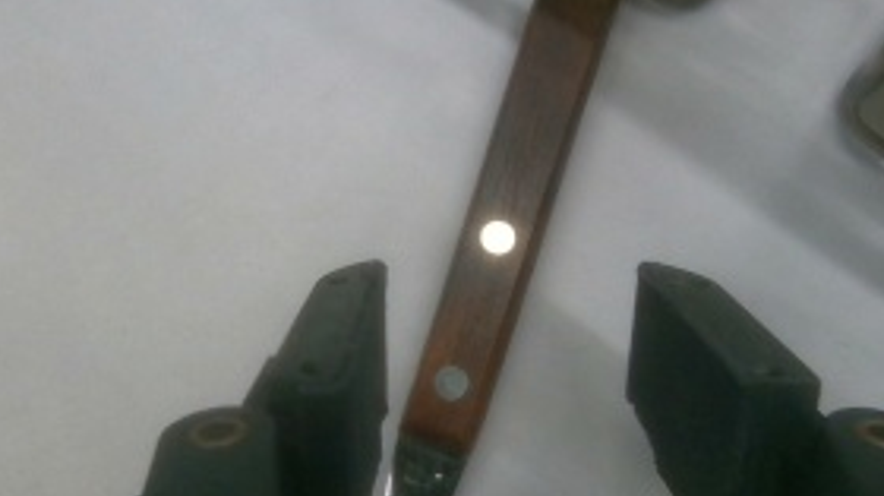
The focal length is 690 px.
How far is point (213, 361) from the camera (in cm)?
13.0
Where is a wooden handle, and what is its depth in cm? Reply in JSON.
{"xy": [576, 4], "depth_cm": 13.4}
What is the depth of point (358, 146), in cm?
14.0
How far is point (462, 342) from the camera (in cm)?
11.8
